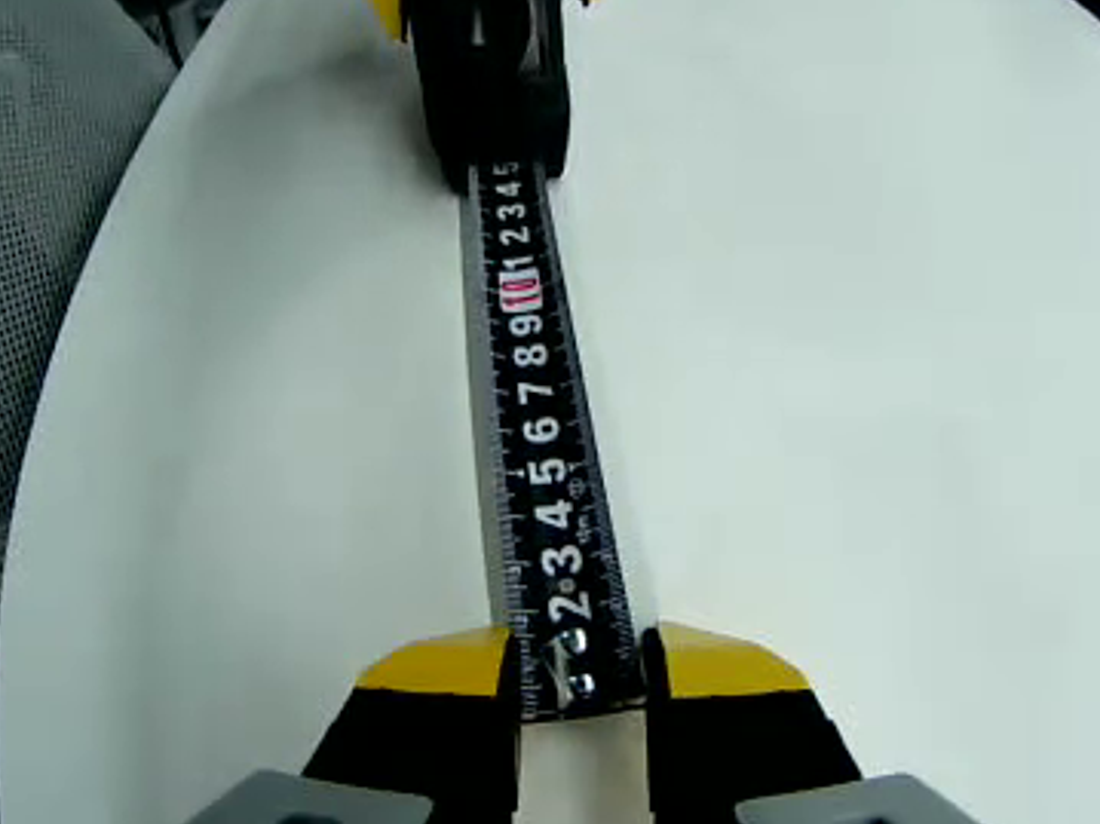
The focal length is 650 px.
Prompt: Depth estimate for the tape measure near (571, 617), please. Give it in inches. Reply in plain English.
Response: It's 4.6 inches away.

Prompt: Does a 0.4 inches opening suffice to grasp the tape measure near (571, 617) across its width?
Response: No

